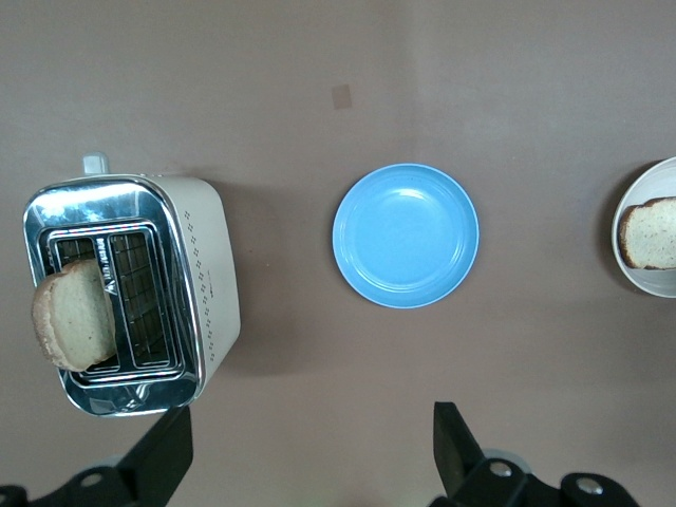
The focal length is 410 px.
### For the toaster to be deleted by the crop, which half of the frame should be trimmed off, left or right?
Left

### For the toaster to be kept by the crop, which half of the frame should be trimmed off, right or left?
Right

